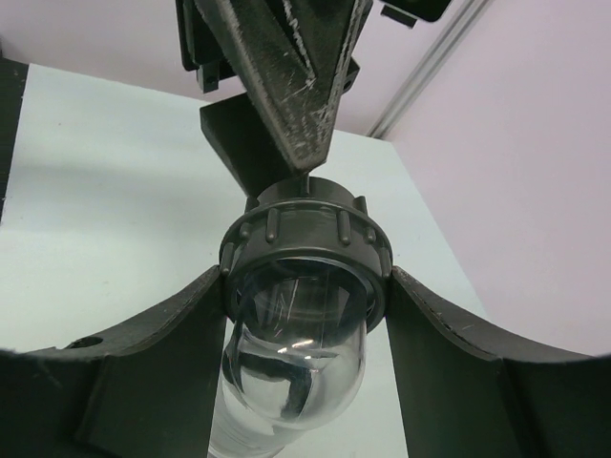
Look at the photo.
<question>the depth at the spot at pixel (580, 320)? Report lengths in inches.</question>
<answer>Around 20.8 in.</answer>
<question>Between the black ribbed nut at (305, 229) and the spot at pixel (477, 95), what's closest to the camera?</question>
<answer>The black ribbed nut at (305, 229).</answer>
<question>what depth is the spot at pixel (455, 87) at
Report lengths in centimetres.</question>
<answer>Around 73.1 cm.</answer>
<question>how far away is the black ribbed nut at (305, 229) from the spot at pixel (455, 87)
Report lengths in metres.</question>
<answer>Around 0.726 m.</answer>
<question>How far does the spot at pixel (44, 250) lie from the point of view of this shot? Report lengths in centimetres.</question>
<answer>Around 38.5 cm.</answer>
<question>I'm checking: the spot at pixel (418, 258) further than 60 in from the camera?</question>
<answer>No.</answer>
